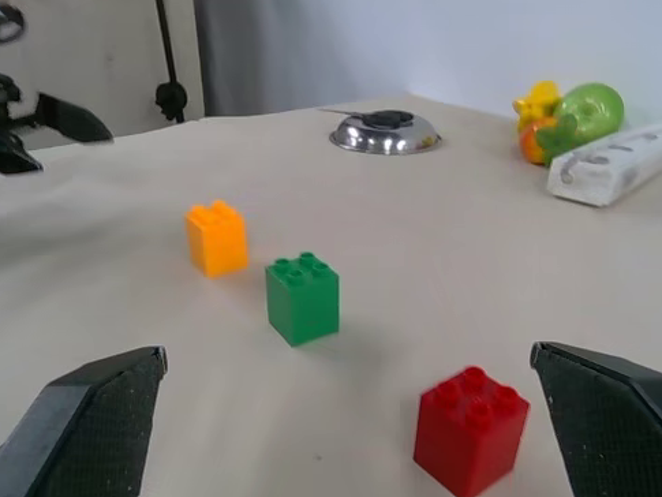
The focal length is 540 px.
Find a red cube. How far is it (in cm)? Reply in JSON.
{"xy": [471, 433], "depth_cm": 20.5}
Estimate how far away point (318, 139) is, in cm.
69.0
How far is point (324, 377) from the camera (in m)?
0.287
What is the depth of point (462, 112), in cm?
80.5
